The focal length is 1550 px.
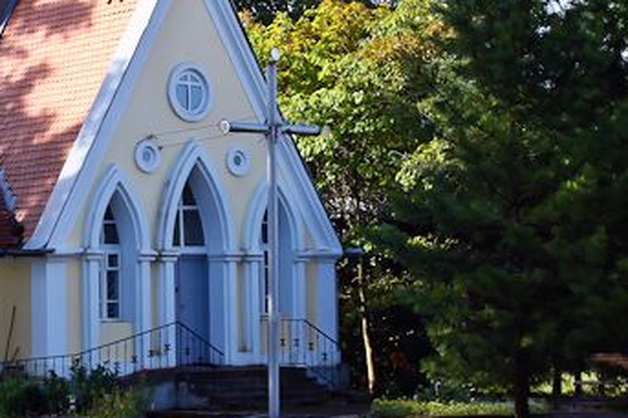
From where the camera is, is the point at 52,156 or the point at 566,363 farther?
the point at 52,156

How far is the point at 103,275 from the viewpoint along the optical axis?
27.7 m

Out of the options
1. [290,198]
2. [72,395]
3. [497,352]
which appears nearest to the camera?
[497,352]

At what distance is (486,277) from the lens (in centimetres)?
1608

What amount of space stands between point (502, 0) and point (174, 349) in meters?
13.0

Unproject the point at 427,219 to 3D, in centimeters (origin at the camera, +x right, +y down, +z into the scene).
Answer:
(124, 11, 1704)

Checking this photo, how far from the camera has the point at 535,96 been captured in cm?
1777

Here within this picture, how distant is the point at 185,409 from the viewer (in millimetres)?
27420

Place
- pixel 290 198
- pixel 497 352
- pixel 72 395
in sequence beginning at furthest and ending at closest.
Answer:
1. pixel 290 198
2. pixel 72 395
3. pixel 497 352

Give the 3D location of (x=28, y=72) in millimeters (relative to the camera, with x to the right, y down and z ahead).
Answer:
(-5550, -2649, 29857)

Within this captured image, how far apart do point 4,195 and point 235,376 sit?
5381mm

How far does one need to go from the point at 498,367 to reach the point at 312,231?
14.9 m

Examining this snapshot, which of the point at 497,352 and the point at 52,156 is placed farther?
the point at 52,156

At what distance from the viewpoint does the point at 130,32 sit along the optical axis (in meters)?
28.1

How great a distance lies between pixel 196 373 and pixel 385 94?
734cm

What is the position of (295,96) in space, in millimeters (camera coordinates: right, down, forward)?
(-396, -2432, 33458)

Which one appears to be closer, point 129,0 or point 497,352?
point 497,352

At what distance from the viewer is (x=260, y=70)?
102 ft

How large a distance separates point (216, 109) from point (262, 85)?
1.36 meters

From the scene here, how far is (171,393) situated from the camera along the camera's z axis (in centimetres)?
2773

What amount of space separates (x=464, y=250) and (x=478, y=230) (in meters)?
0.33

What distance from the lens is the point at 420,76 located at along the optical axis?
2365 cm

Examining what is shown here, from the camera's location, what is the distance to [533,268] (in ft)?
53.6
